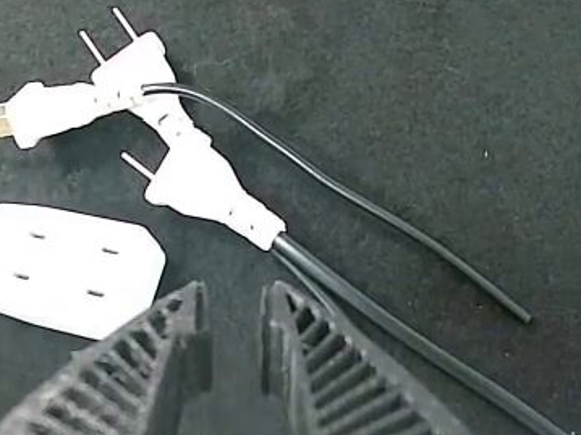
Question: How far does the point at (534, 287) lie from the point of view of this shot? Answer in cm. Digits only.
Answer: 20.6

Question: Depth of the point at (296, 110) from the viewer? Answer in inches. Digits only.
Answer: 9.1

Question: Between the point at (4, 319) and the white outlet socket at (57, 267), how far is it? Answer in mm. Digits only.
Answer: 30

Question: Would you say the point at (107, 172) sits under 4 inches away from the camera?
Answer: No

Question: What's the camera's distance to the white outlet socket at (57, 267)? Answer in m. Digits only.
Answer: 0.193

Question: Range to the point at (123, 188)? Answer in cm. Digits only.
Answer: 22.3

